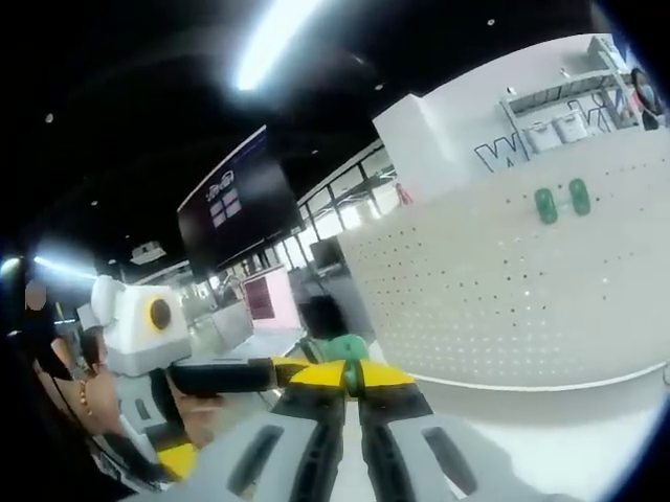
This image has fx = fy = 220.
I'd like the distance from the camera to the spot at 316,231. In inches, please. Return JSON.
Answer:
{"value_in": 228}
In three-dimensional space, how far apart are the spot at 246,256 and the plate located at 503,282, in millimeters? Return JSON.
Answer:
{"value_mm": 685}
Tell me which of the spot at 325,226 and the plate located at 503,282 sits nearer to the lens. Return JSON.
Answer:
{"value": "plate located at 503,282"}
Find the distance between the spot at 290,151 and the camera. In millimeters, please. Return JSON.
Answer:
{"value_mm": 3126}
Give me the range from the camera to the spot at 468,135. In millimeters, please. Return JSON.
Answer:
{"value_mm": 2087}
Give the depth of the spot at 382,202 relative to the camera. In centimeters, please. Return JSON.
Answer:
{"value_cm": 405}
